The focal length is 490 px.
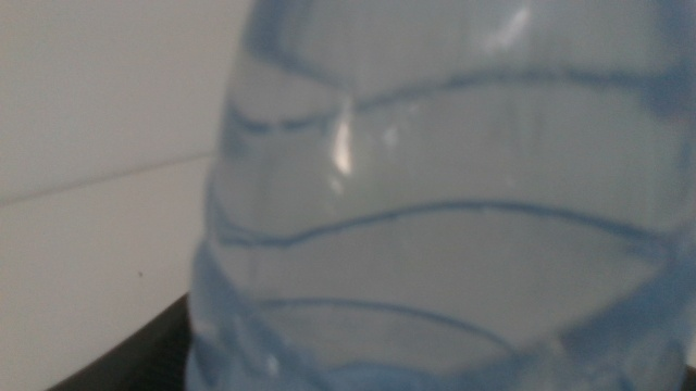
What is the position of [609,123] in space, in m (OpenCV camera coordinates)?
(0.171, -0.047, 0.324)

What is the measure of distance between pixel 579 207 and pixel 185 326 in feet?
0.816

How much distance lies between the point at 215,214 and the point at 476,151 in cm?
16.7

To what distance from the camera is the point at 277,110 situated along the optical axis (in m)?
0.307

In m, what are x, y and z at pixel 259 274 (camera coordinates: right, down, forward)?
(-0.039, 0.035, 0.218)

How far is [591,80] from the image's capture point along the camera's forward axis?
0.336 meters

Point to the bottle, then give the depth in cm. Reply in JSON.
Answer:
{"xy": [435, 206], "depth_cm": 27.7}

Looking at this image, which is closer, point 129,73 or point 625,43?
point 129,73

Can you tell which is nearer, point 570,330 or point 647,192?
point 570,330

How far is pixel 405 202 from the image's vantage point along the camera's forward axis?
279 mm

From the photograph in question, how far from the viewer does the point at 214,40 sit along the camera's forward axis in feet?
0.885

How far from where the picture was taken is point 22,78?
0.756 ft

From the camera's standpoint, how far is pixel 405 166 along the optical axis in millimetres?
305

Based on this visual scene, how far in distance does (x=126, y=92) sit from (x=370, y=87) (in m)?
0.150

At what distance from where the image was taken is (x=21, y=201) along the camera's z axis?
0.259 metres

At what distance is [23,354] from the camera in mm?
182

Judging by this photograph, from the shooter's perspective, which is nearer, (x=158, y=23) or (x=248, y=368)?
(x=248, y=368)
